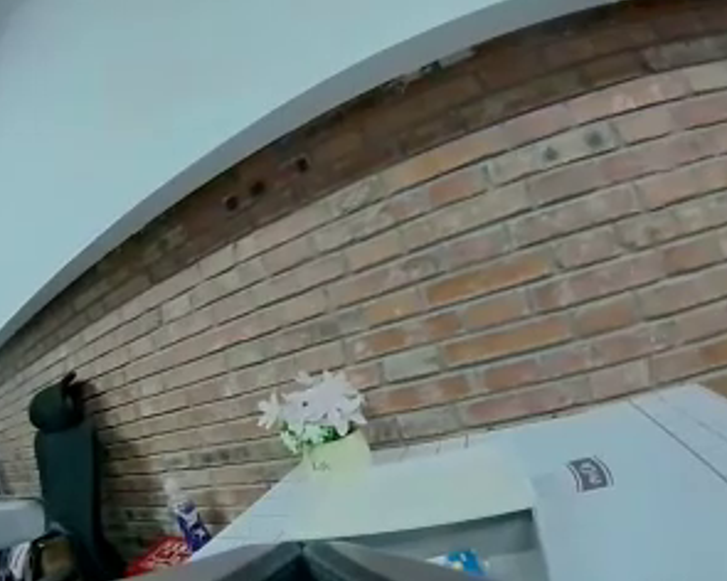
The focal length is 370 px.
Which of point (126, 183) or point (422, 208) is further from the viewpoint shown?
point (126, 183)

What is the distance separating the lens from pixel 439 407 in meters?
0.709

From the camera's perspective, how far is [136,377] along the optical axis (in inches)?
38.41

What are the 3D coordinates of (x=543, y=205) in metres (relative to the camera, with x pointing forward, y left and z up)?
(0.665, -0.322, 0.157)

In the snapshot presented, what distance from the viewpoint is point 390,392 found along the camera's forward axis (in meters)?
0.740

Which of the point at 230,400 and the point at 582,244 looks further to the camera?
the point at 230,400

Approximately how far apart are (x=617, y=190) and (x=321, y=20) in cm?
60.0

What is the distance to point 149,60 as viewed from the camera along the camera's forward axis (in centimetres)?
78.3

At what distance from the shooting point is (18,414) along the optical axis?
130.3 cm

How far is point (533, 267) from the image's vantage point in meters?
0.667

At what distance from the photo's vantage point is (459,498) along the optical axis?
12.70 inches

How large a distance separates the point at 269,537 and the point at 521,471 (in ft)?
1.200

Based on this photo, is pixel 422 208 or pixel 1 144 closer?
pixel 422 208

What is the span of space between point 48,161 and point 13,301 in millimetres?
549

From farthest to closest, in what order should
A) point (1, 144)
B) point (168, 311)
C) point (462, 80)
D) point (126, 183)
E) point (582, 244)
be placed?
point (1, 144) > point (168, 311) > point (126, 183) > point (462, 80) > point (582, 244)

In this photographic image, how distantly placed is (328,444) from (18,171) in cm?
144.6

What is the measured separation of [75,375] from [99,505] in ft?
1.575

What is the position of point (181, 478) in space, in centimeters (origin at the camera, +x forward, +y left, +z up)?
(92.2, 53.7, -55.4)

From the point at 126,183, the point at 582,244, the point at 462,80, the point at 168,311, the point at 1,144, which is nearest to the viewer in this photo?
the point at 582,244

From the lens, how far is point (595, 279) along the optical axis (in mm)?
634

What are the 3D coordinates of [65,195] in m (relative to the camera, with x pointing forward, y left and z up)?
(0.892, 0.851, 0.321)

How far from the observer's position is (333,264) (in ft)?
2.572

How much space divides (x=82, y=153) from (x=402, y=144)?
2.827 feet
